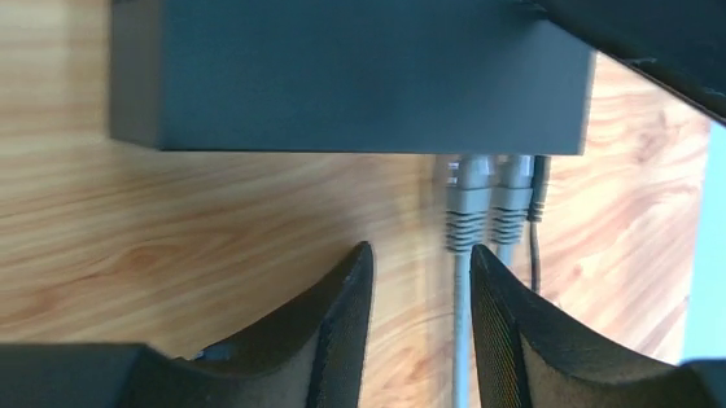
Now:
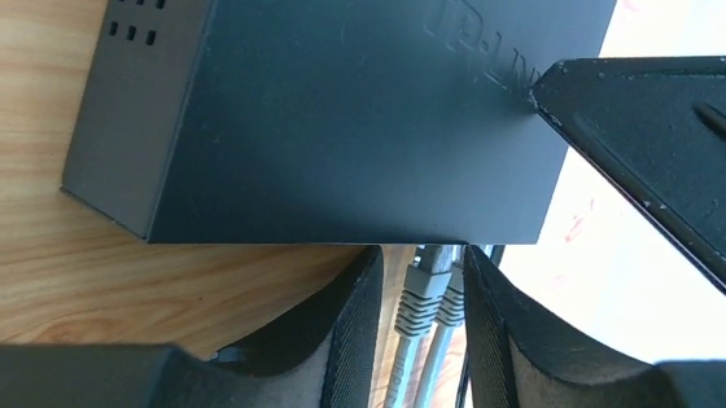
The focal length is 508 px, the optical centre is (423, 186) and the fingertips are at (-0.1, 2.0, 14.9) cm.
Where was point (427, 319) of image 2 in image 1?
[473, 235]
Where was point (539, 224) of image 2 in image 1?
[577, 134]
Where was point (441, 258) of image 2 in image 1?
[473, 175]
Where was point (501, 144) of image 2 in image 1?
[509, 54]
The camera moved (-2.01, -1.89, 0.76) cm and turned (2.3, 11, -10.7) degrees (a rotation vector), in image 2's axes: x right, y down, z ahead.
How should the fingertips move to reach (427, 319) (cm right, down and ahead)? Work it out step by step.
Same point in image 1: (473, 235)
Lens distortion: small
With the camera's turn undone = (473, 235) rotated by (-2.3, -11, 10.7) degrees = (364, 255)
Disparity in y = 255 - 319 = -64 px
Pixels from centre = 255 - 186 = 69 px
Depth = (focal length * move down - pixels from centre * move ahead) / disparity = (508 * (-1.89) - 69 * 0.76) / (-64) = (-960.12 - 52.44) / (-64) = -1012.56 / (-64) = 15.8 cm
Right of the camera = (x - centre x) * depth / focal length = (427 - 423) * 15.8 / 508 = 0.1 cm
Down from the camera = (y - centre y) * depth / focal length = (319 - 186) * 15.8 / 508 = 4.1 cm
Offset = (right, down, depth) - fingertips = (0.1, 4.1, 15.8) - (-0.1, 2.0, 14.9) = (0.2, 2.1, 0.9) cm
If I closed now, would that point be between the fingertips? no
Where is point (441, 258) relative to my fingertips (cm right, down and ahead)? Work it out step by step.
Same point in image 1: (473, 175)
Lens distortion: small
With the camera's turn undone = (473, 175) rotated by (-2.3, -11, 10.7) degrees = (375, 196)
Disparity in x = 375 - 441 = -66 px
Pixels from centre = 375 - 423 = -48 px
Depth = (focal length * move right - pixels from centre * move ahead) / disparity = (508 * (-2.01) - (-48) * 0.76) / (-66) = (-1021.08 - (-36.48)) / (-66) = -984.6 / (-66) = 14.9 cm
Right of the camera = (x - centre x) * depth / focal length = (441 - 423) * 14.9 / 508 = 0.5 cm
Down from the camera = (y - centre y) * depth / focal length = (258 - 186) * 14.9 / 508 = 2.1 cm
Offset = (right, down, depth) - fingertips = (0.5, 2.1, 14.9) - (-0.1, 2.0, 14.9) = (0.6, 0.1, 0.0) cm
If I closed now, would that point be between the fingertips? yes
